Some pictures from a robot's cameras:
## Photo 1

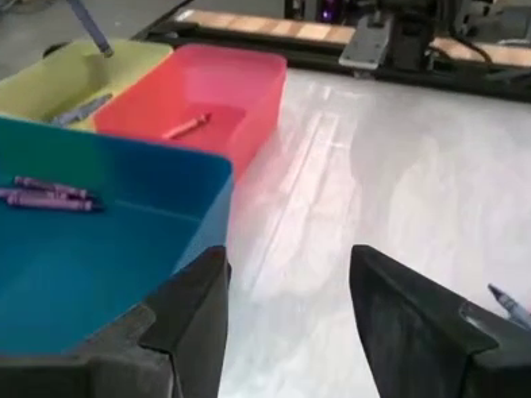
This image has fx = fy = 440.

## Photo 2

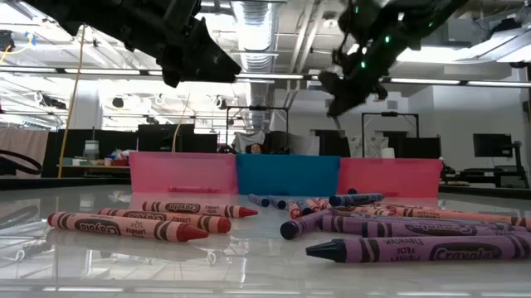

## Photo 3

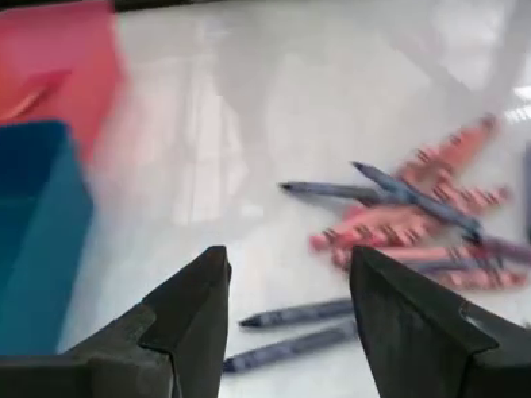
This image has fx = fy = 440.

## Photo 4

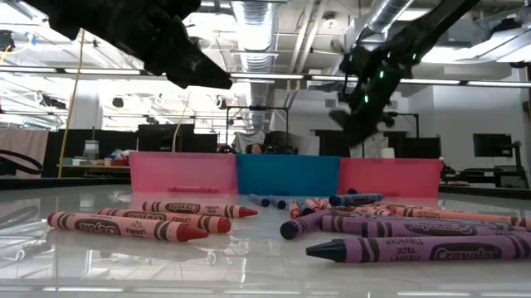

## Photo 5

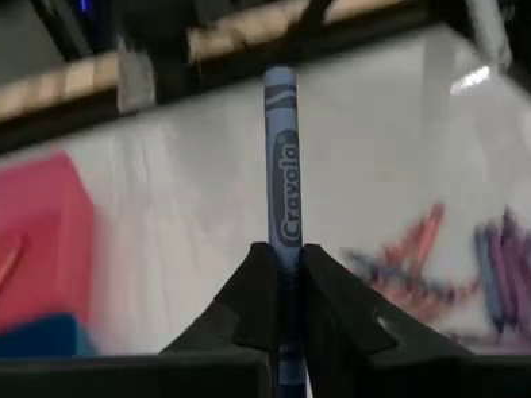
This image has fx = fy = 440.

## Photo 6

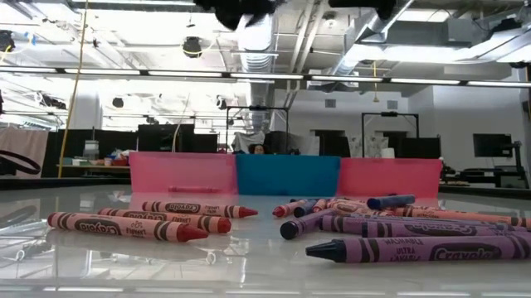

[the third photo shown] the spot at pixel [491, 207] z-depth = 0.295 metres
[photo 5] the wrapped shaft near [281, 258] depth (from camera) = 0.097 metres
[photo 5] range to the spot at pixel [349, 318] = 0.069 metres
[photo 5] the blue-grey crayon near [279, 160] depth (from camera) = 0.100 metres
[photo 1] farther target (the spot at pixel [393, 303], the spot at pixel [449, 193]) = The spot at pixel [449, 193]
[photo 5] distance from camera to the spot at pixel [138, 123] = 0.572 metres
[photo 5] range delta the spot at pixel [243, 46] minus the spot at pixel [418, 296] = 0.268 metres
